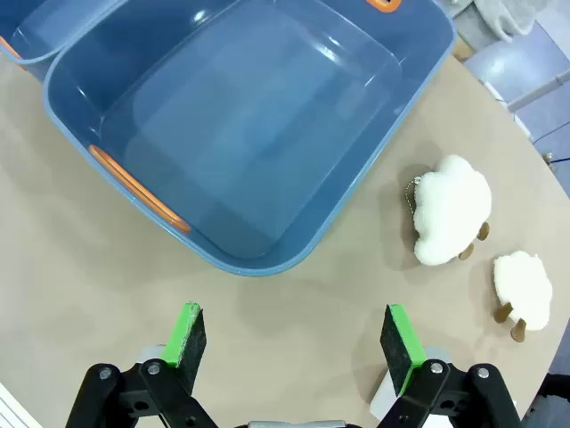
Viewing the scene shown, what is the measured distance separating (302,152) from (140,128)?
135 mm

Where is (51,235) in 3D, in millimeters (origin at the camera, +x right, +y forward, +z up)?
(-199, 221, -13)

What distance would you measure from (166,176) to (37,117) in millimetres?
156

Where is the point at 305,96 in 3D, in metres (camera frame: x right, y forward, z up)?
(0.017, 0.262, 0.106)

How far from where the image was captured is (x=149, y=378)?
0.082m

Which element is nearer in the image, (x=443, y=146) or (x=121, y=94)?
(x=121, y=94)

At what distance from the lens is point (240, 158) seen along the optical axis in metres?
0.249

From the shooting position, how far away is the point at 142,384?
8.3cm

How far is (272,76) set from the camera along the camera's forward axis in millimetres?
260

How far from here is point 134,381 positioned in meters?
0.084

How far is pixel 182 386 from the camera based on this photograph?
0.264 ft

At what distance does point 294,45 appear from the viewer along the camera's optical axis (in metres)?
0.266

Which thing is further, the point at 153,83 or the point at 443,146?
the point at 443,146

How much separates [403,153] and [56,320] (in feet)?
1.124

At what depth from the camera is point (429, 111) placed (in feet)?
0.941

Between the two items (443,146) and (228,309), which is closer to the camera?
(228,309)

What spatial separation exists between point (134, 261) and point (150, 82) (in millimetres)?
151

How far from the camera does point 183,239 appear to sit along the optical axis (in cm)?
15.4

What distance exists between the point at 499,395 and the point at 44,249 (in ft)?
1.015

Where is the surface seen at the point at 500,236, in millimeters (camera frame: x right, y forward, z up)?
(229, 287, -18)

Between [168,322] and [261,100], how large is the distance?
0.196 meters
